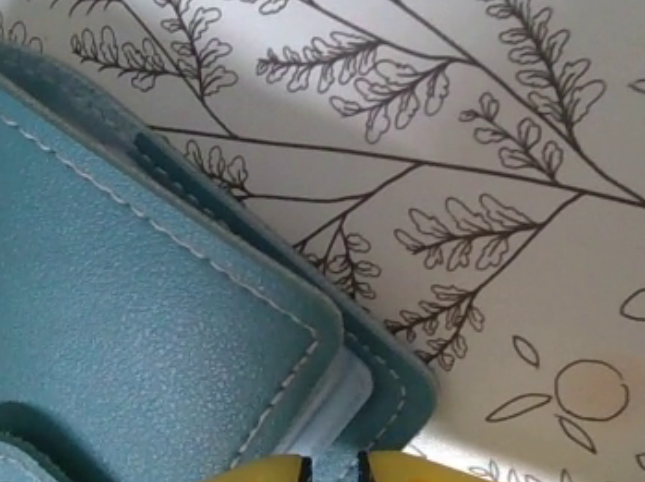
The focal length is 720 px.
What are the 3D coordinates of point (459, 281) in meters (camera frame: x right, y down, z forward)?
(0.018, 0.005, 0.096)

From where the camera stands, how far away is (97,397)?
96mm

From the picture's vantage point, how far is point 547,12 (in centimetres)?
8.3

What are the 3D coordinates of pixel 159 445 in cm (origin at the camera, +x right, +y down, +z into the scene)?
(-2.1, 2.7, 9.5)

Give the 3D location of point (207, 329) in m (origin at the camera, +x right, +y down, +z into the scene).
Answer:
(-0.014, 0.011, 0.088)

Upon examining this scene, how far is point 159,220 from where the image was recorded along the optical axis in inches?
3.42

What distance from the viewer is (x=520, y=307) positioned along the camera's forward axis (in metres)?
0.094

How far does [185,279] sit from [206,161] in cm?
2.4

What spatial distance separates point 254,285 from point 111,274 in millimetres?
19

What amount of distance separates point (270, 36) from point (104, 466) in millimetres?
62

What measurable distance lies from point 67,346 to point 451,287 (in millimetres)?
51

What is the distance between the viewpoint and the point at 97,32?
0.106m

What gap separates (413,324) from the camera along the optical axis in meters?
0.100

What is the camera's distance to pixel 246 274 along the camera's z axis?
0.279 feet

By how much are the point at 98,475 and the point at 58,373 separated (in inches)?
0.60

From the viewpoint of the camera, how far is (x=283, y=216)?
103mm

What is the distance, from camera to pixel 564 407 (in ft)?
0.313

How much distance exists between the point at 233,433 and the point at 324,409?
1.2 centimetres
